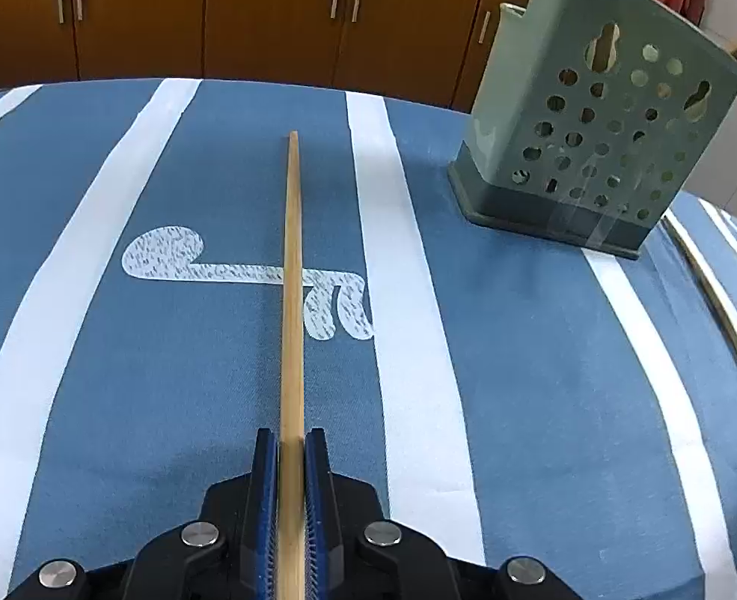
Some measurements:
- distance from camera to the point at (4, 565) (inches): 3.1
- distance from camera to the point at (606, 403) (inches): 6.8
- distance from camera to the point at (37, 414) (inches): 4.4
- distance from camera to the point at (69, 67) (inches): 40.5
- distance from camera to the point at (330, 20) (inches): 44.3
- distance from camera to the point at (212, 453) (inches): 4.8
